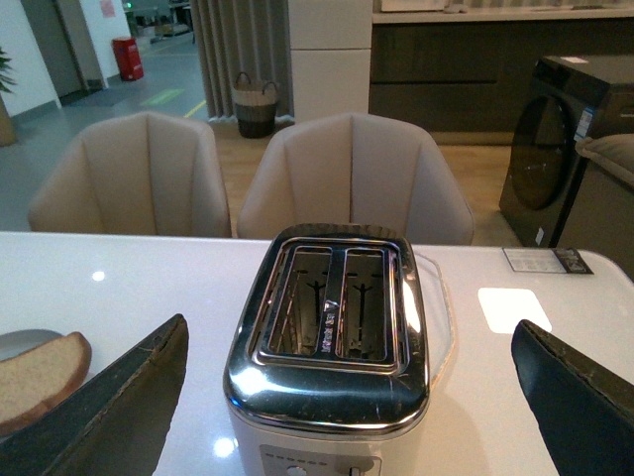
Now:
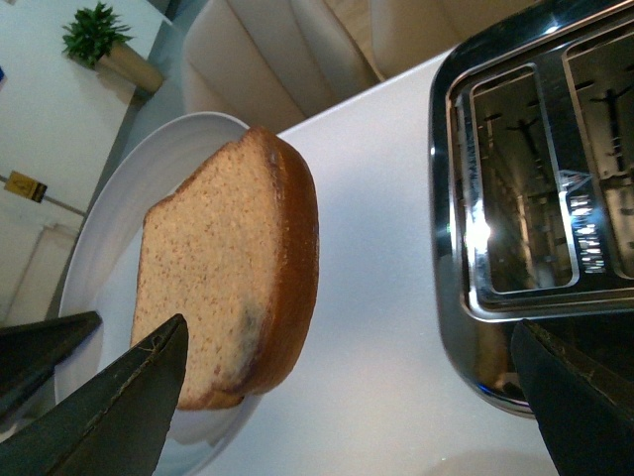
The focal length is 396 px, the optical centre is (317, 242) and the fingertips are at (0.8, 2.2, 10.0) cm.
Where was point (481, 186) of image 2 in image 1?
[282, 300]
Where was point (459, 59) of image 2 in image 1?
[295, 230]
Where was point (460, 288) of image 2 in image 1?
[249, 345]
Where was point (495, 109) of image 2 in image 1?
[305, 267]
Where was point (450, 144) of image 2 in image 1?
[273, 270]
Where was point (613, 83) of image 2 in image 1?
[365, 281]
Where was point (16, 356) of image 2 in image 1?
out of view
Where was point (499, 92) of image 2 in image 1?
[310, 257]
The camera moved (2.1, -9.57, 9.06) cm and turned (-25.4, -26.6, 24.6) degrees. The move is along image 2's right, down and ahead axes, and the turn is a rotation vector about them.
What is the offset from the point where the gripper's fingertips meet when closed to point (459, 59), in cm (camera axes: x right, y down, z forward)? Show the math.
In image 1: (295, 230)
Lens distortion: small
Without the rotation = (295, 230) rotated by (25.4, 26.6, -24.6) degrees = (447, -1)
Parallax in y = -1 − 59 = -60 px
Pixels from centre = -1 − 242 = -243 px
Depth = (focal length × move down − pixels from centre × move ahead) / parallax = (396 × (-9.57) − (-243) × 9.06) / (-60) = (-3789.72 − (-2201.58)) / (-60) = -1588.14 / (-60) = 26.5 cm
Right of the camera ≈ 9.6 cm
Down from the camera ≈ -12.4 cm
From the fingertips = (right, down, depth) − fingertips = (9.6, -12.4, 26.5) − (0.8, 2.2, 10.0) = (8.8, -14.6, 16.5) cm
Between the fingers? no
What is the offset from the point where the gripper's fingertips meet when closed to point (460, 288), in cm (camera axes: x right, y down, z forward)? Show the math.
In image 1: (249, 345)
Lens distortion: small
Without the rotation = (249, 345) rotated by (25.4, 26.6, -24.6) degrees = (446, 147)
Parallax in y = 147 − 288 = -141 px
Pixels from centre = 147 − 242 = -95 px
Depth = (focal length × move down − pixels from centre × move ahead) / parallax = (396 × (-9.57) − (-95) × 9.06) / (-141) = (-3789.72 − (-860.7)) / (-141) = -2929.02 / (-141) = 20.8 cm
Right of the camera = (x − centre x) × depth / focal length = (460 − 317) × 20.8 / 396 = 7.5 cm
Down from the camera = (y − centre y) × depth / focal length = (288 − 242) × 20.8 / 396 = 2.4 cm
From the fingertips = (right, down, depth) − fingertips = (7.5, 2.4, 20.8) − (0.8, 2.2, 10.0) = (6.7, 0.2, 10.8) cm
Between the fingers? no
